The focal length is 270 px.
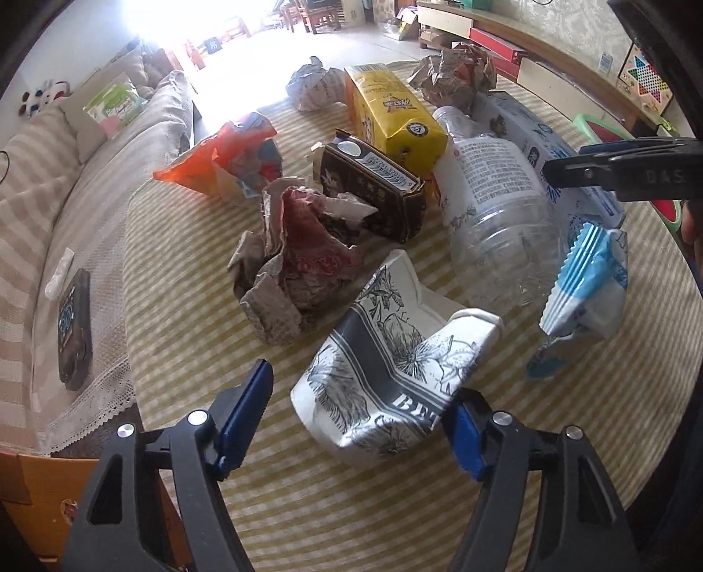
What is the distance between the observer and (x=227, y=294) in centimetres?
16.8

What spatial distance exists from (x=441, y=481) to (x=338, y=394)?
0.263 ft

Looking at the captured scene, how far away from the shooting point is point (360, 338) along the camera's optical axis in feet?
0.352

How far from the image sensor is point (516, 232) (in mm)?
98

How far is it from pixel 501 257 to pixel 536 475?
0.125 metres

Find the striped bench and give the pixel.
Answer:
(29,191)

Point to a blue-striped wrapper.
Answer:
[585,282]

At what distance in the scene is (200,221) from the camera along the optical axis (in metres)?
0.199

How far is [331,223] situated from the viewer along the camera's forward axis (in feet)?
0.428

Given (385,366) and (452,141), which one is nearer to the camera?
(385,366)

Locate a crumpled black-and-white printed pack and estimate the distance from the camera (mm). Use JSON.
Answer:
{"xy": [391, 374], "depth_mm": 108}

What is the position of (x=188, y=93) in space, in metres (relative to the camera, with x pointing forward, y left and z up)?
(0.872, 0.815, 1.009)

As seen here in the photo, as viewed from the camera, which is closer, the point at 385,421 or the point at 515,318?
the point at 385,421

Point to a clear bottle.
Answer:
(497, 220)

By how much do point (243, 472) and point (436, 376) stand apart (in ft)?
0.403

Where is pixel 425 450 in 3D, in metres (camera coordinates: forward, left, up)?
(0.119, -0.038, -0.079)

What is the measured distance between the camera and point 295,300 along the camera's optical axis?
0.127 m

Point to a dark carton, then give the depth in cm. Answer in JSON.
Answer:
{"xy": [374, 194], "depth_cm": 13.3}

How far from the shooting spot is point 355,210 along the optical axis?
0.426 ft

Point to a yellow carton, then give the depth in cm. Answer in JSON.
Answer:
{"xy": [391, 119], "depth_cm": 13.1}

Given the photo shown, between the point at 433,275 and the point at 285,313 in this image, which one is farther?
the point at 433,275

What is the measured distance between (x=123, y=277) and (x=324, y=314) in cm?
21.5

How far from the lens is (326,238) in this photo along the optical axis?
0.119 m
